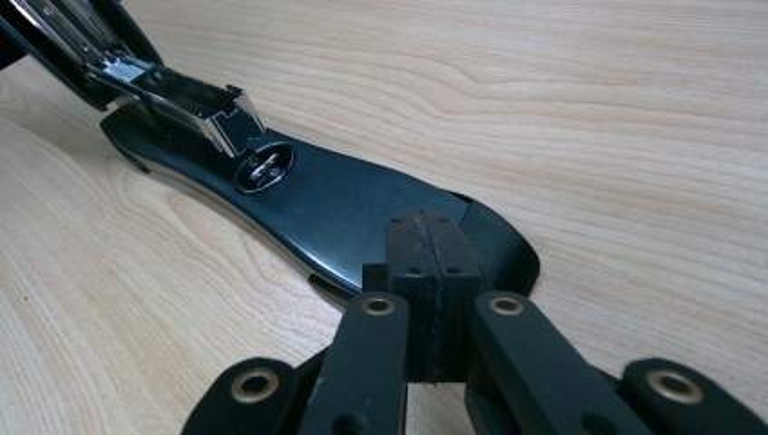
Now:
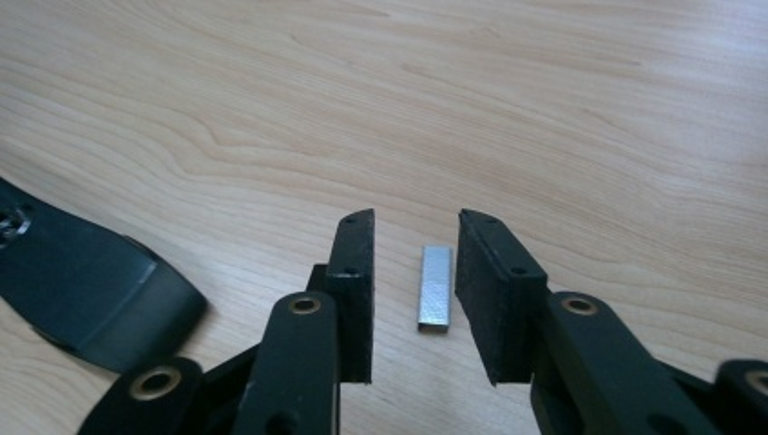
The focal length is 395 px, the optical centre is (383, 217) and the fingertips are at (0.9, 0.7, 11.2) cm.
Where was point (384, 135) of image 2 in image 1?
[722, 53]
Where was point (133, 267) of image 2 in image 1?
[437, 208]
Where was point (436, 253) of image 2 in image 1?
out of view
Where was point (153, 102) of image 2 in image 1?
[383, 51]
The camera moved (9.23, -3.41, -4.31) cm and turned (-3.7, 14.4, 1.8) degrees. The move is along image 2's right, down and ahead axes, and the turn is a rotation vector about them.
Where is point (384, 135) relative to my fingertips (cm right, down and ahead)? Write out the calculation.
Same point in image 1: (722, 53)
Lens distortion: small
Without the rotation = (722, 53) rotated by (3.7, -14.4, -1.8) degrees = (579, 43)
Parallax in x = 579 - 384 = 195 px
Pixels from centre = 579 - 383 = 196 px
Depth = (focal length * move right - pixels from centre * move ahead) / parallax = (395 * 9.23 - 196 * (-4.31)) / 195 = (3645.85 - (-844.76)) / 195 = 4490.61 / 195 = 23.0 cm
Right of the camera = (x - centre x) * depth / focal length = (384 - 383) * 23.0 / 395 = 0.1 cm
Down from the camera = (y - centre y) * depth / focal length = (135 - 217) * 23.0 / 395 = -4.8 cm
Offset = (right, down, depth) - fingertips = (0.1, -4.8, 23.0) - (0.9, 0.7, 11.2) = (-0.8, -5.5, 11.8) cm
Would the fingertips close on that exact spot? no
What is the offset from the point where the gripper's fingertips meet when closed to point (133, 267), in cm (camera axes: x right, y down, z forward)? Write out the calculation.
Same point in image 1: (437, 208)
Lens distortion: small
Without the rotation = (437, 208) rotated by (3.7, -14.4, -1.8) degrees = (336, 182)
Parallax in x = 336 - 133 = 203 px
Pixels from centre = 336 - 383 = -47 px
Depth = (focal length * move right - pixels from centre * move ahead) / parallax = (395 * 9.23 - (-47) * (-4.31)) / 203 = (3645.85 - 202.57) / 203 = 3443.28 / 203 = 17.0 cm
Right of the camera = (x - centre x) * depth / focal length = (133 - 383) * 17.0 / 395 = -10.8 cm
Down from the camera = (y - centre y) * depth / focal length = (267 - 217) * 17.0 / 395 = 2.2 cm
Offset = (right, down, depth) - fingertips = (-10.8, 2.2, 17.0) - (0.9, 0.7, 11.2) = (-11.7, 1.5, 5.8) cm
Would the fingertips close on that exact spot? no
